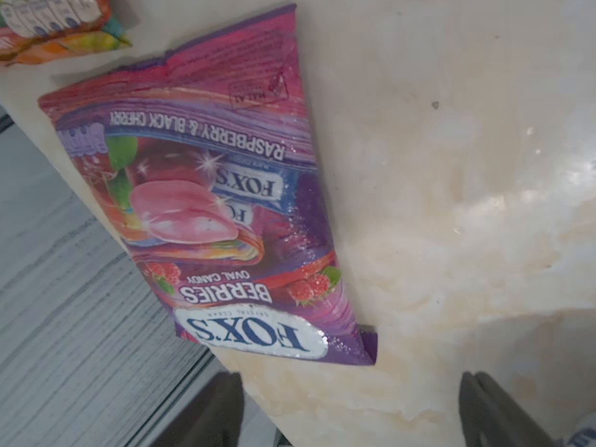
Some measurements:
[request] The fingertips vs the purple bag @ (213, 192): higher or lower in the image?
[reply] lower
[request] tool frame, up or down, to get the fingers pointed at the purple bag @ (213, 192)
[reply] up
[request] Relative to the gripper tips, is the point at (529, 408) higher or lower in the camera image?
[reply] lower
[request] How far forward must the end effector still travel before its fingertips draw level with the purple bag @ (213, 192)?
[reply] approximately 52 millimetres
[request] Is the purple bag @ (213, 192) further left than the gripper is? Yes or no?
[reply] yes
